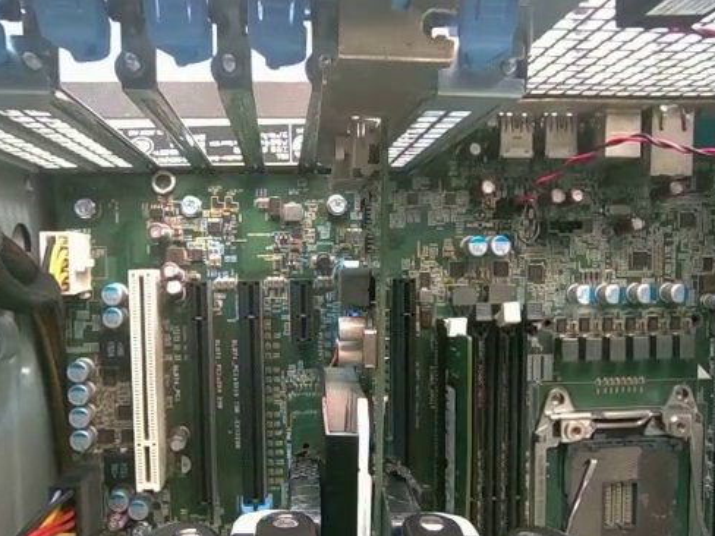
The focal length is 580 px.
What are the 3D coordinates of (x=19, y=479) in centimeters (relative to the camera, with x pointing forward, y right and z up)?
(19.3, -12.0, -7.5)

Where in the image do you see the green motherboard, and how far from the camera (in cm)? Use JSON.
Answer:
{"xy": [217, 233], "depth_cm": 23.0}

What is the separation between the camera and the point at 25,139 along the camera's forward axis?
16.0cm

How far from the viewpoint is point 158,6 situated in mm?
108

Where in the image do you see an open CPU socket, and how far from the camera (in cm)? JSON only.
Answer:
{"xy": [614, 476], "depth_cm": 25.0}

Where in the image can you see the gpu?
(346, 445)

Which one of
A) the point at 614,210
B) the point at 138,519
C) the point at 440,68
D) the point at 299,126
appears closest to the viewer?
the point at 440,68

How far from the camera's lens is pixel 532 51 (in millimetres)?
164

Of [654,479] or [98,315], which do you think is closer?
[98,315]

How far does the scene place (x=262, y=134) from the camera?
0.173 meters

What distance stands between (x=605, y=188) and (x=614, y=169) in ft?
0.033

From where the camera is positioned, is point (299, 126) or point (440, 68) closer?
point (440, 68)

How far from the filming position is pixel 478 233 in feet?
0.798

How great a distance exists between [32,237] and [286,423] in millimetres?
123

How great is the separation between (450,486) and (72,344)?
6.38 inches

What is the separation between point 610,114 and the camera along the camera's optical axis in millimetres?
221

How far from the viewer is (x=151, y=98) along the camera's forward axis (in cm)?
13.1

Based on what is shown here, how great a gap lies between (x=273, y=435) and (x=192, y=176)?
11.0 centimetres

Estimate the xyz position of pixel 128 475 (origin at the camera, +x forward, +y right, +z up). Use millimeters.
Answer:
(222, -92, -84)

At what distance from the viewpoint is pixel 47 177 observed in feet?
0.713
